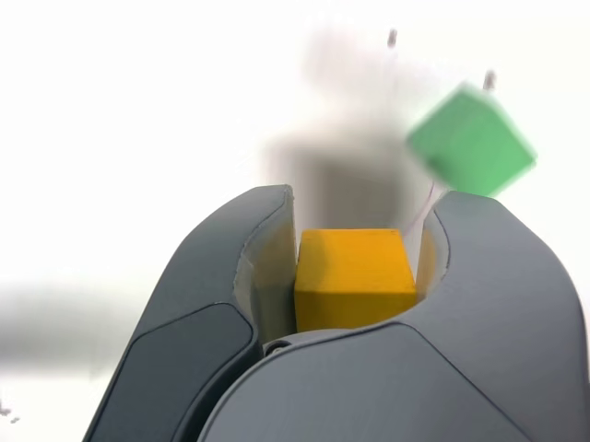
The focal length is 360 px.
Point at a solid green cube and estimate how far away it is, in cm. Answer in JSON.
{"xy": [467, 142], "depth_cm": 16.6}
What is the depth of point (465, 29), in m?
0.179
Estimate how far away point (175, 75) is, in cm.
19.8
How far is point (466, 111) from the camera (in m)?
0.171
